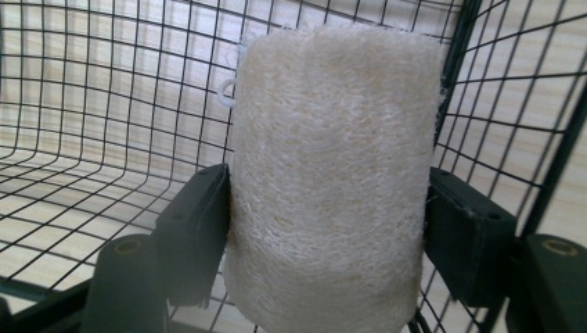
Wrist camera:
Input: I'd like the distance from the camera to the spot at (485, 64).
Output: 13.1 centimeters
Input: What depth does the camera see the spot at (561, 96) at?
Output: 13.1 centimeters
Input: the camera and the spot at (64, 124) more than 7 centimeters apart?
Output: yes
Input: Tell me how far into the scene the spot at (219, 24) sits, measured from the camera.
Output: 14.3 centimeters
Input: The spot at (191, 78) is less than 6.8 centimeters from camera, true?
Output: no
